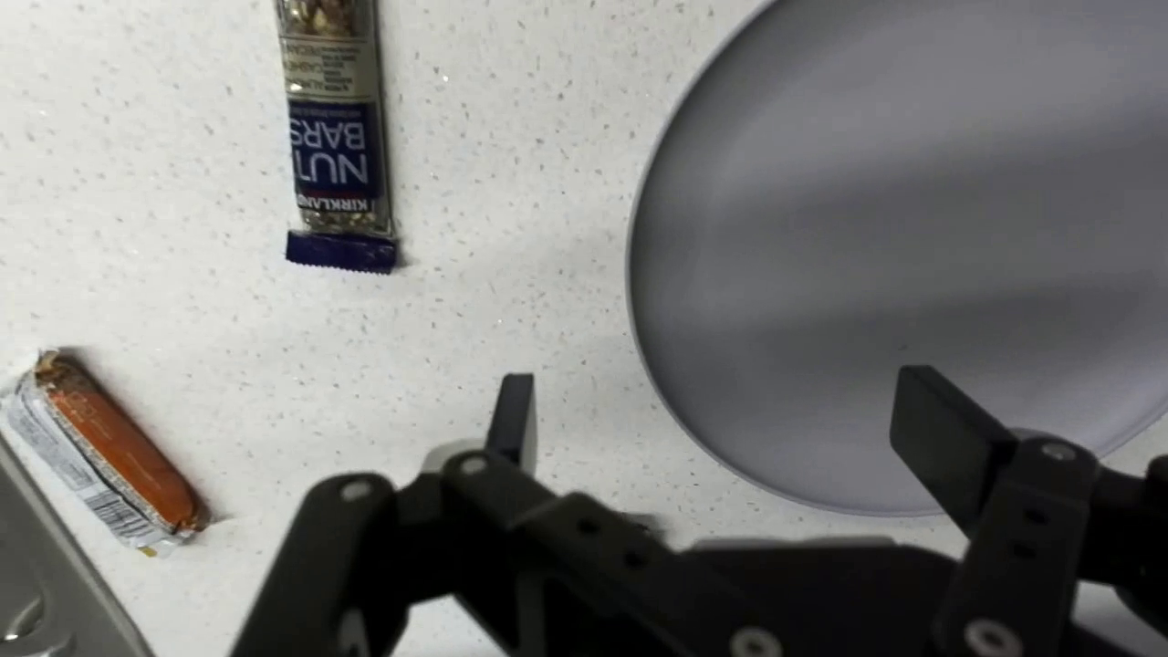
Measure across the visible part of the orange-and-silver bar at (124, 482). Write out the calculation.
Real size ≈ 11.8 cm
Endpoints: (23, 371), (180, 543)
Apparent size = √((180 − 23)² + (543 − 371)²) = 233 px
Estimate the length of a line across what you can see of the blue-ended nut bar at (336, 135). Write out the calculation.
Real size ≈ 3.7 cm
Endpoints: (290, 138), (384, 133)
Apparent size = √((384 − 290)² + (138 − 133)²) = 94 px
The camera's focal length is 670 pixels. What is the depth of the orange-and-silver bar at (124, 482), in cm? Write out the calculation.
Depth = focal length × real size ÷ apparent size = 670 × 11.8 ÷ 233 = 33.9 cm
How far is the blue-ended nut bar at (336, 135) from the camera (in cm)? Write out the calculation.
Depth = focal length × real size ÷ apparent size = 670 × 3.7 ÷ 94 = 26.4 cm
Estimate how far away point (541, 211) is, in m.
0.293
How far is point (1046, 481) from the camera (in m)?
0.108
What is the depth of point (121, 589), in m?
0.408
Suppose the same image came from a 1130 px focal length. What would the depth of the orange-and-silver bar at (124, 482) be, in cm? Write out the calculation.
Depth = focal length × real size ÷ apparent size = 1130 × 11.8 ÷ 233 = 57.2 cm
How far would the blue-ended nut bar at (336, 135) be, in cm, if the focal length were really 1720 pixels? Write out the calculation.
Depth = focal length × real size ÷ apparent size = 1720 × 3.7 ÷ 94 = 67.7 cm
